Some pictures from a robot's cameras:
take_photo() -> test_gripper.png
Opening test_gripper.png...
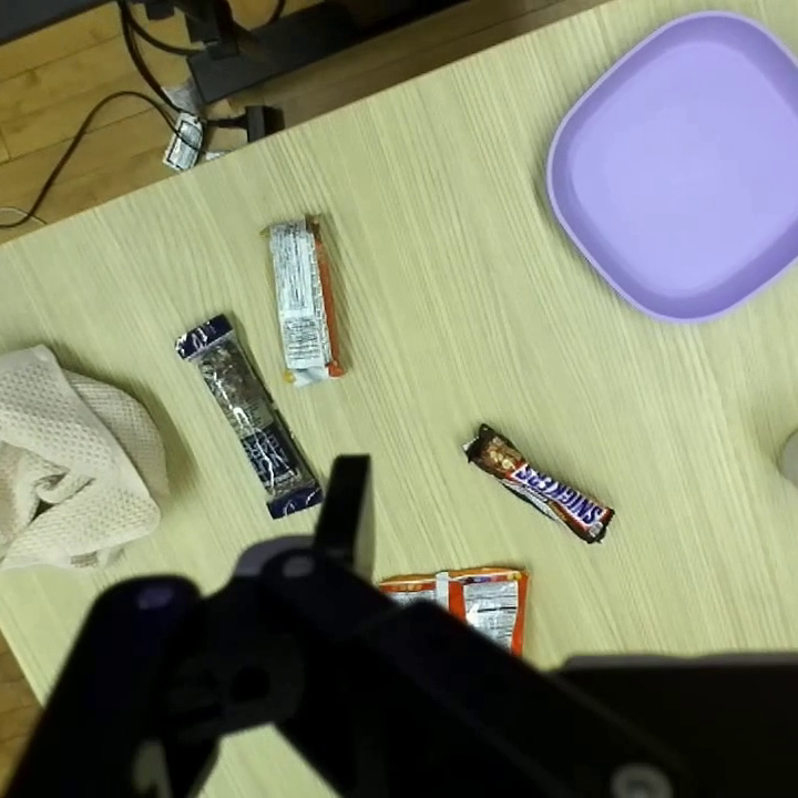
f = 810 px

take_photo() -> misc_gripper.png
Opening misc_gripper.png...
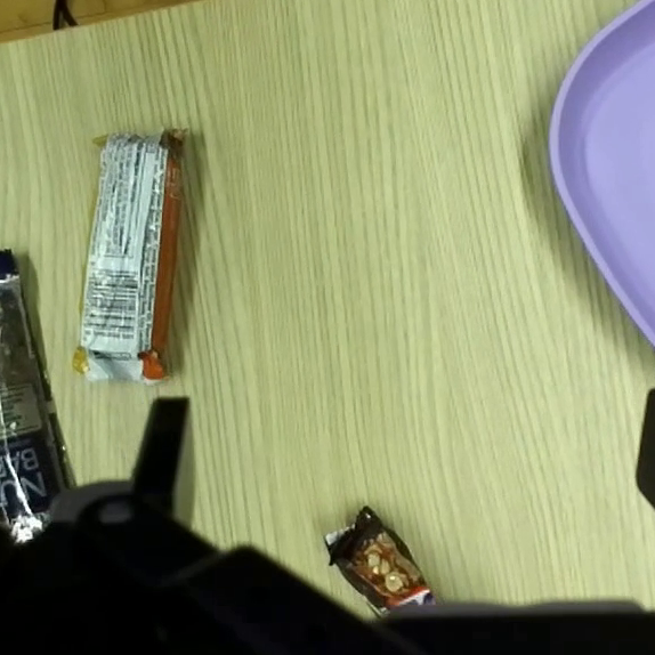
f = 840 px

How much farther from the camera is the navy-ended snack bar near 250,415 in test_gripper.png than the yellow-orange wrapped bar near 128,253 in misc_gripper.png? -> 23.5 centimetres
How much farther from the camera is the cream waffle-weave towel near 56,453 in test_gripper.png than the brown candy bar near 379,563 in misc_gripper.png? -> 21.8 centimetres
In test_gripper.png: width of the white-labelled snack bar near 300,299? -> ~4.1 centimetres
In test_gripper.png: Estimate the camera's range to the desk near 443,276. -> ~60.9 centimetres
